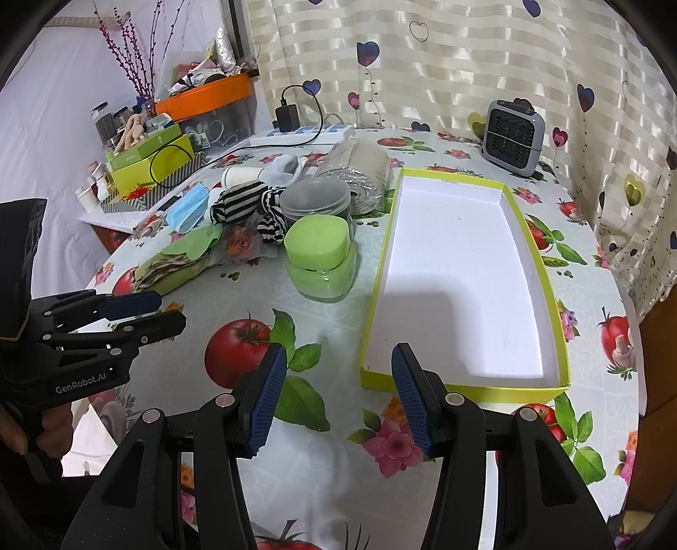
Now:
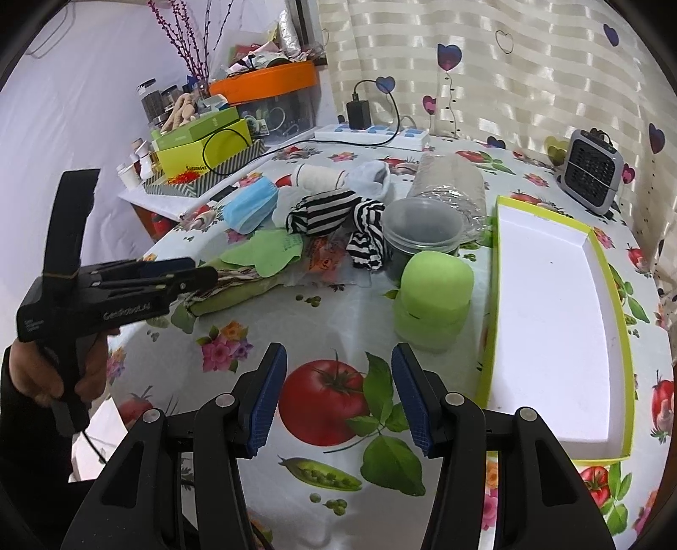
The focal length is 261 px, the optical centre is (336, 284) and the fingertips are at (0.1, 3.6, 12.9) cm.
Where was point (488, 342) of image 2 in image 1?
[379, 288]
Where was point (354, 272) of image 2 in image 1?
[265, 247]
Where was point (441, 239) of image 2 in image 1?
[324, 205]
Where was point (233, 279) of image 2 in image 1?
[169, 266]
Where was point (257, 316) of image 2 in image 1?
[190, 295]
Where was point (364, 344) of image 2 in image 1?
[272, 303]
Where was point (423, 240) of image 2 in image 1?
[311, 208]
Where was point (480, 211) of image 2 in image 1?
[374, 181]
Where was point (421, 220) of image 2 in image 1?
[311, 194]
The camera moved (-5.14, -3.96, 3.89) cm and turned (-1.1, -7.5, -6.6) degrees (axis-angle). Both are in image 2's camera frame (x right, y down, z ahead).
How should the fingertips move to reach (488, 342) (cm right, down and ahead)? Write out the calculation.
Match in image 1: (379, 288)
Lens distortion: too large to triangulate
Depth by eye ≈ 17.0 cm
Right of the camera ≈ 11.4 cm
Down from the camera ≈ 4.4 cm
Offset = (right, down, depth) - fingertips = (11.4, 4.4, 17.0) - (0.1, 3.6, 12.9) = (11.3, 0.8, 4.1) cm
Would the fingertips close on that exact spot? no
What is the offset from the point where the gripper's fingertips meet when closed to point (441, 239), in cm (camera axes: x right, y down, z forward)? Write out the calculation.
Match in image 1: (324, 205)
Lens distortion: too large to triangulate
Depth by eye ≈ 18.6 cm
Right of the camera ≈ 8.0 cm
Down from the camera ≈ -3.4 cm
Offset = (right, down, depth) - fingertips = (8.0, -3.4, 18.6) - (0.1, 3.6, 12.9) = (7.9, -7.0, 5.7) cm
Would the fingertips close on that exact spot? no
